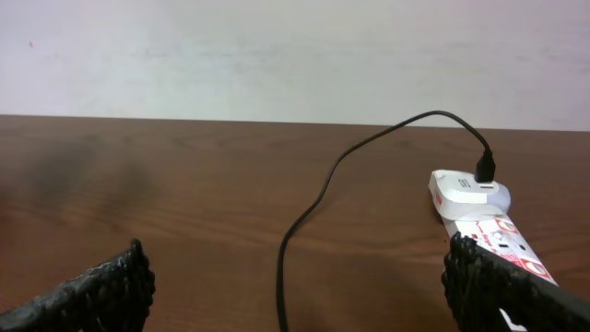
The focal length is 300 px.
In this wrist-cam shot, is the socket seen at column 479, row 207 on the left or the right side of the fingers?

Right.

Tell me whether the jaws would still fall short of the socket seen at column 479, row 207 once pushed 10 cm along their axis. Answer yes or no.

Yes.

